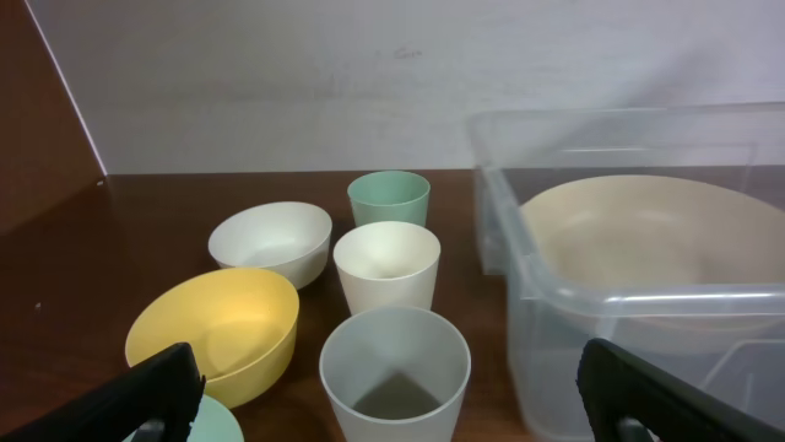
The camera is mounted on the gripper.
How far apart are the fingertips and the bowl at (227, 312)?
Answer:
28.9 centimeters
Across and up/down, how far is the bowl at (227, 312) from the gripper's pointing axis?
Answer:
14.4 centimeters left, 14.9 centimeters down
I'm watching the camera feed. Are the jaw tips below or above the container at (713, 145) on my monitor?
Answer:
below
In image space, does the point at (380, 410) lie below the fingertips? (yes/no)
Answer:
yes
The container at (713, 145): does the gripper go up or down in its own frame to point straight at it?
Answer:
down
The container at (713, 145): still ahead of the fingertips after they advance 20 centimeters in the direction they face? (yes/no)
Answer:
yes
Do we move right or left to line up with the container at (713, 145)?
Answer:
right
